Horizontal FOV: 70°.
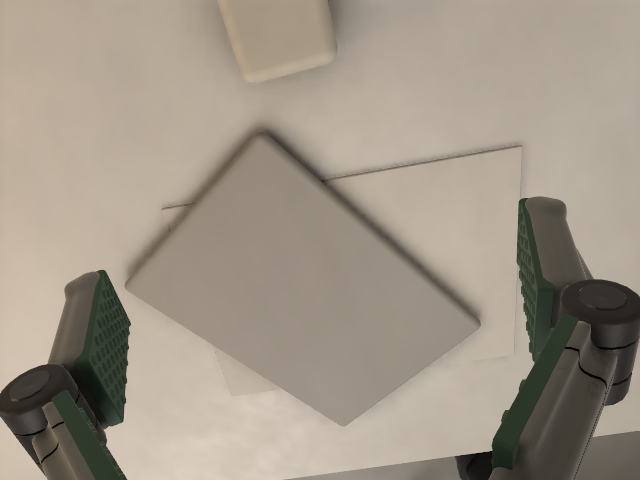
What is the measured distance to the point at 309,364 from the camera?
0.420 m

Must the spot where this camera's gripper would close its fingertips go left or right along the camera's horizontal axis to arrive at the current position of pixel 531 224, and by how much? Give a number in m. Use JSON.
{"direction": "right", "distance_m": 0.064}

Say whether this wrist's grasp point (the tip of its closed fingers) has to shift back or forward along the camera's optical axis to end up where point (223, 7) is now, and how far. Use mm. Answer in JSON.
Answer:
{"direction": "forward", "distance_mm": 84}

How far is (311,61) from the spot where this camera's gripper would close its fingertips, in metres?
0.145

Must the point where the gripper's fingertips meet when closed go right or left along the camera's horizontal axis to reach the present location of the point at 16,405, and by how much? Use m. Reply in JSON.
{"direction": "left", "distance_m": 0.066}

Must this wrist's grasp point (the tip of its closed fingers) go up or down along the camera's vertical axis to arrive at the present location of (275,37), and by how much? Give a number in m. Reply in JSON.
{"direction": "up", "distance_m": 0.119}

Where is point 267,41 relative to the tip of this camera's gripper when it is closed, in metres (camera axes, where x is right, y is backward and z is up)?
(-0.026, -0.091, 0.117)

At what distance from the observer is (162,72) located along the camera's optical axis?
12.18 inches

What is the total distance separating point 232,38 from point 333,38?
0.056m

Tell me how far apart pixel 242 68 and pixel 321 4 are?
0.055 meters

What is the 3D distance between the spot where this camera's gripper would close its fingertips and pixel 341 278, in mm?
220

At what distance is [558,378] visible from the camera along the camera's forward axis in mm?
84

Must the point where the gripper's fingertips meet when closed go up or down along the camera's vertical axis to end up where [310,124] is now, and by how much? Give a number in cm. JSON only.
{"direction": "up", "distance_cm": 9.2}

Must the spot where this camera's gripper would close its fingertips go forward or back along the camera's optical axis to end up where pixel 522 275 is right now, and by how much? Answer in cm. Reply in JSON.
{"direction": "back", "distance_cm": 2.0}

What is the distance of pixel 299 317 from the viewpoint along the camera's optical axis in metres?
0.394

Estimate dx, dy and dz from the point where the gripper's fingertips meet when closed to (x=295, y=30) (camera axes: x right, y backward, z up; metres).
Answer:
(-0.011, -0.088, 0.122)

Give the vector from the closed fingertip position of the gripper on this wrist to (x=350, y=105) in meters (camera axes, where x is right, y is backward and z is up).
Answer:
(0.024, -0.165, 0.104)

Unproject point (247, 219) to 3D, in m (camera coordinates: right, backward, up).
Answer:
(-0.055, -0.348, 0.016)

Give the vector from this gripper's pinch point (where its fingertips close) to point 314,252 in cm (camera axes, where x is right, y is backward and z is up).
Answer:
(-0.2, -20.5, -0.2)

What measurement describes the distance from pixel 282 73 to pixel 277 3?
3.6cm
